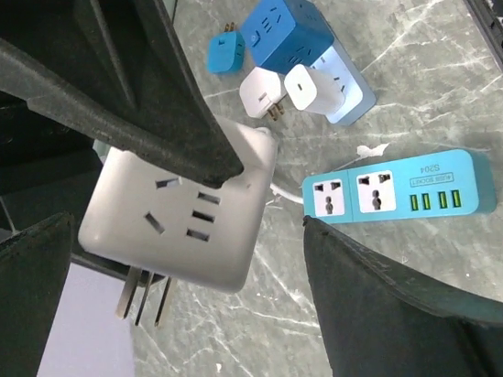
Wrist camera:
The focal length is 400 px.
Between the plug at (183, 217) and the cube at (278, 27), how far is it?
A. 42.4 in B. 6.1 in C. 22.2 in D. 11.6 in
D
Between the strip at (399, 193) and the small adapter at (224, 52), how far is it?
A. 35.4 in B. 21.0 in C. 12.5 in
C
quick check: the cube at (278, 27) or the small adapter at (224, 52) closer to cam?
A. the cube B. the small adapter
A
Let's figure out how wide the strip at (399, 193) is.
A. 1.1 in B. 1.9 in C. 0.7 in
B
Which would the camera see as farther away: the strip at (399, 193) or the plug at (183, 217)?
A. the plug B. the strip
B
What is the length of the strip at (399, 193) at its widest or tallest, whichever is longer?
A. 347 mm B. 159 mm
B
